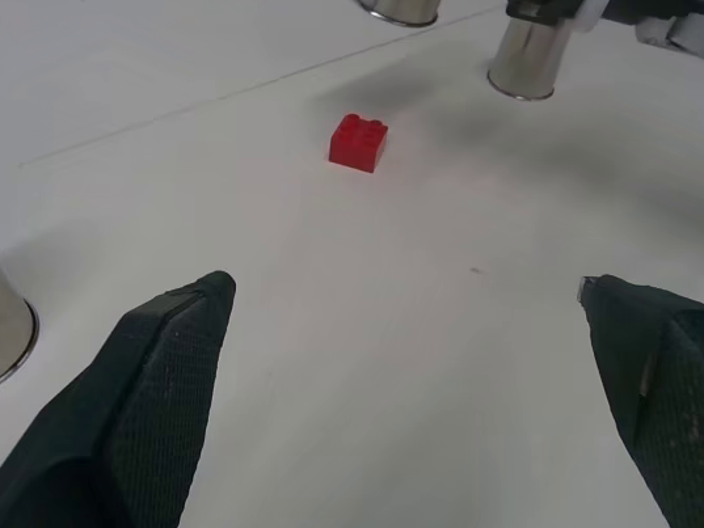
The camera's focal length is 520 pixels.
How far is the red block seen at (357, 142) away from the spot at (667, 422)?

27.7 cm

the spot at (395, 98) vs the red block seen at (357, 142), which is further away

The spot at (395, 98)

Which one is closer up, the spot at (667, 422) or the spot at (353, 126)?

The spot at (667, 422)

